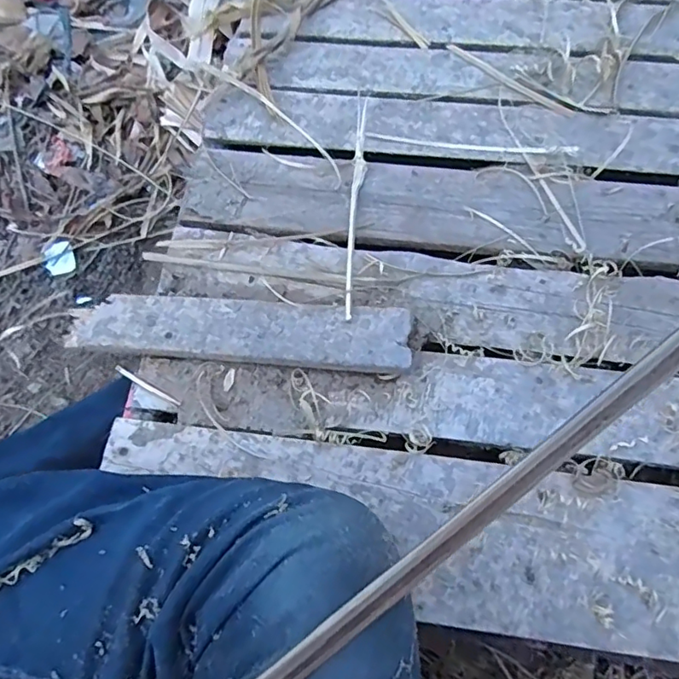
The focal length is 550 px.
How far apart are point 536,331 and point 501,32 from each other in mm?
385

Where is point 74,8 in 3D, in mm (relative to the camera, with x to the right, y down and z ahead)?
(-517, -645, 1071)

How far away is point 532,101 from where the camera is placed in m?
0.587

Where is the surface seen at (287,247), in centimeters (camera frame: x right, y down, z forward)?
(-4.9, -8.7, 52.2)

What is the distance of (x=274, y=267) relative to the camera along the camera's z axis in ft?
1.693

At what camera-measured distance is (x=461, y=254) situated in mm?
520

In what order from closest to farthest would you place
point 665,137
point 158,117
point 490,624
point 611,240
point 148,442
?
point 490,624, point 148,442, point 611,240, point 665,137, point 158,117

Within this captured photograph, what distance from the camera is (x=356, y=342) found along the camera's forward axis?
1.520 ft

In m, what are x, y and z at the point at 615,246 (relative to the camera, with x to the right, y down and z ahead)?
(0.254, -0.086, 0.505)

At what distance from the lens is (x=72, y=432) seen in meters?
0.594

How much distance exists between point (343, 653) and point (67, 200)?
35.43 inches

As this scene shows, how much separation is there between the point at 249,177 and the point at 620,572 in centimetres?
47.3

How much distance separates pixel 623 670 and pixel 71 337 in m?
0.590

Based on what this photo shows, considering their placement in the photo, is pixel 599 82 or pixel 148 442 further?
pixel 599 82

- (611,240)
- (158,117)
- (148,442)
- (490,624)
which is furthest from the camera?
(158,117)

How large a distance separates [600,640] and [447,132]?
18.66 inches

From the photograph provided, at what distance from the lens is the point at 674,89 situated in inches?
23.22

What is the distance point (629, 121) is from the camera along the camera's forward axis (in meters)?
0.574

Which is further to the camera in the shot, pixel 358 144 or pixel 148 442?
pixel 358 144

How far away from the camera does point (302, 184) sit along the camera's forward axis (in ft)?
1.807

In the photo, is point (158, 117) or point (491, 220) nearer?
point (491, 220)

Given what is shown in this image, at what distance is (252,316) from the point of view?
481 millimetres

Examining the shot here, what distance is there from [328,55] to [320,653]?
601 millimetres
